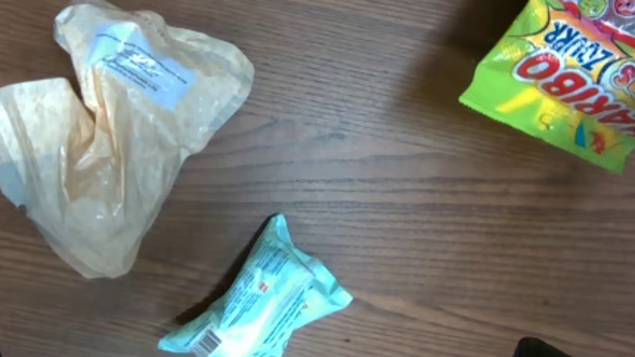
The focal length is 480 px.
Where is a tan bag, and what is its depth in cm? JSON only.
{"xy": [87, 157], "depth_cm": 30.5}
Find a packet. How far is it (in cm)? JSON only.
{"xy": [287, 291], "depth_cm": 34.2}
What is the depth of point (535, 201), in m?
0.388
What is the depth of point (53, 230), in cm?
32.3
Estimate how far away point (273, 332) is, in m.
0.339
